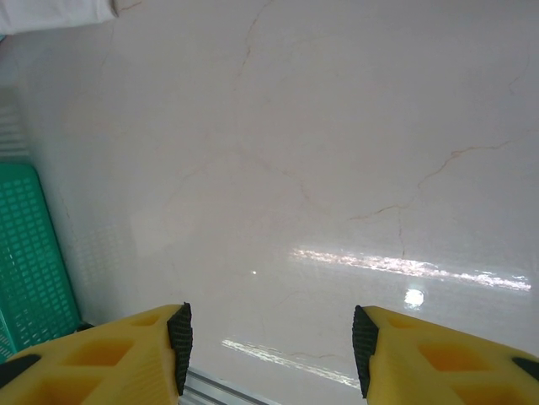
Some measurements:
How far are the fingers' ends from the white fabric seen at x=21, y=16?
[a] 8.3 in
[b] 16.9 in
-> b
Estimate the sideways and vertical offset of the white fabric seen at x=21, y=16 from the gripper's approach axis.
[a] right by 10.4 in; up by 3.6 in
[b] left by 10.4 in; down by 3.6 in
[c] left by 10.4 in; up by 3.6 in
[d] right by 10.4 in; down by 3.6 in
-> c
